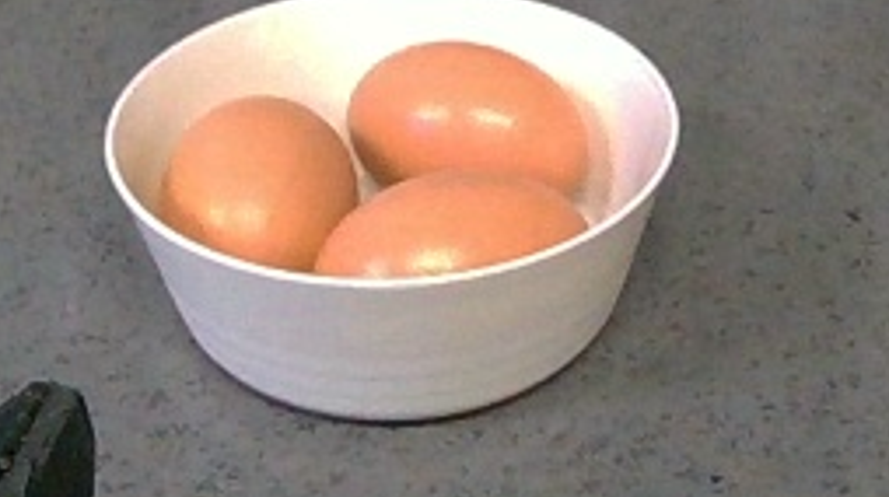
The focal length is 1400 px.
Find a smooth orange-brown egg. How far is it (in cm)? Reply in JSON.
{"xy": [442, 222], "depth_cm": 26.5}
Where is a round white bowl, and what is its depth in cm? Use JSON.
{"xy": [460, 344], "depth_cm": 25.8}
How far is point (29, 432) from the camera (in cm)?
9.1
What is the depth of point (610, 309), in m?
0.311
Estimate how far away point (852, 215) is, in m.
0.346
